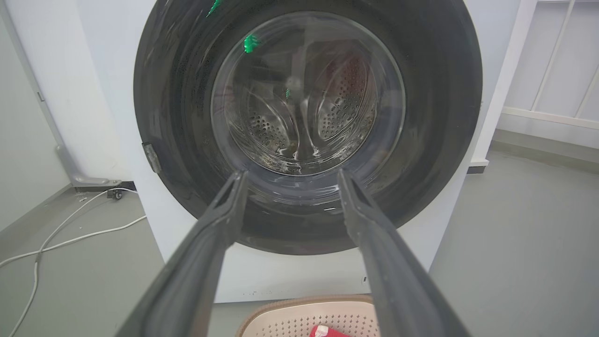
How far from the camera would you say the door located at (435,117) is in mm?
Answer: 340
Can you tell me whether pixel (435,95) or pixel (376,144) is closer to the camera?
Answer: pixel (435,95)
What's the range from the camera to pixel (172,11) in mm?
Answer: 265
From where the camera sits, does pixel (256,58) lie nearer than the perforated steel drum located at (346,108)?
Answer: Yes.
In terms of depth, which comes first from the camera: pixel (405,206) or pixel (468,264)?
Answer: pixel (405,206)
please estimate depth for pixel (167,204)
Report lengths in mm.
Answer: 423
